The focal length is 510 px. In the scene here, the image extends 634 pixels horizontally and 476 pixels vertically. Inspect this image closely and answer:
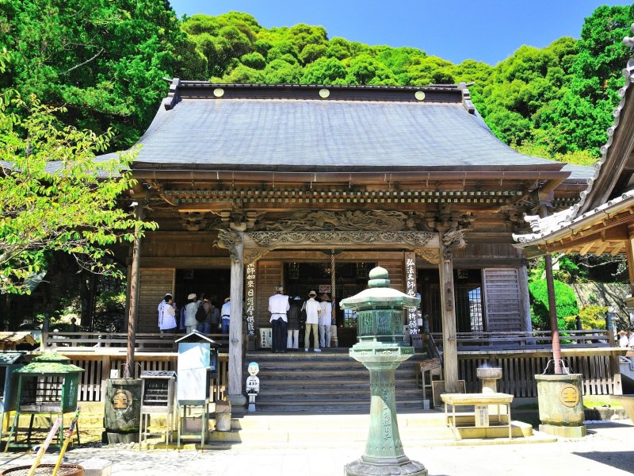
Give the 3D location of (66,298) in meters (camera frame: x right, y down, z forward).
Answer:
(-9.74, 2.35, 20.03)

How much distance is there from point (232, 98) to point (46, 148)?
36.7 ft

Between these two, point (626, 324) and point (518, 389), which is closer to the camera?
point (518, 389)

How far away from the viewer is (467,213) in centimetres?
1151

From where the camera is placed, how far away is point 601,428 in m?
10.8

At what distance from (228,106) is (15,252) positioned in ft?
38.0

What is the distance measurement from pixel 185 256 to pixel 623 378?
1249cm

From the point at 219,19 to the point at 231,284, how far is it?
42.6 metres

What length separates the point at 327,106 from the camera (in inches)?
694

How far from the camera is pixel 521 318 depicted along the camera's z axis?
1515cm

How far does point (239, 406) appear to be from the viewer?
10.4 metres

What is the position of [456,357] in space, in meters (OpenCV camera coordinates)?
(2.96, 2.54, 10.95)

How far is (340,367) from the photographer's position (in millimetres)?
12060

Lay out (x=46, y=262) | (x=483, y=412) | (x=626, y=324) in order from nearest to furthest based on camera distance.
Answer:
(x=483, y=412) → (x=46, y=262) → (x=626, y=324)

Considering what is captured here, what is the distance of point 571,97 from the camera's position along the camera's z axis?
32.1 meters

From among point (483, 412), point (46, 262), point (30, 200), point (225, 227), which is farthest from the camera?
point (46, 262)

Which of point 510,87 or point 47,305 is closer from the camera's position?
point 47,305

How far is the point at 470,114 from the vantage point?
1716 centimetres

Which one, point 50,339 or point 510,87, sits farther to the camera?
point 510,87

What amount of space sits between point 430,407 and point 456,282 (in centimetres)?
773

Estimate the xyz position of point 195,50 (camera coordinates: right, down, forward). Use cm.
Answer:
(-743, -1145, 3149)

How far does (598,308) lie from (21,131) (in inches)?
988

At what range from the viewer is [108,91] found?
2081cm
